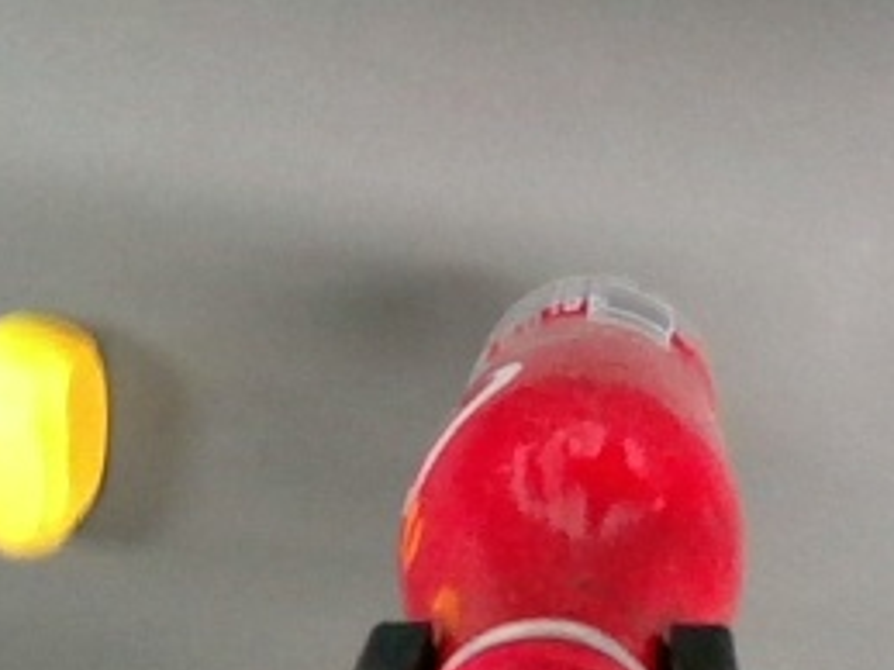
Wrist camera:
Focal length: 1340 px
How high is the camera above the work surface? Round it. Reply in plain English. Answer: The lens's height over the work surface is 47 centimetres.
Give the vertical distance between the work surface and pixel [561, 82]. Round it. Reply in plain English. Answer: Relative to the work surface, the height of pixel [561, 82] is 0 centimetres.
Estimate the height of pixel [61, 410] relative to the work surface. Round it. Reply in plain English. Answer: Pixel [61, 410] is 4 centimetres above the work surface.
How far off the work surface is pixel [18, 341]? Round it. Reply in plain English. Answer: Pixel [18, 341] is 3 centimetres above the work surface.
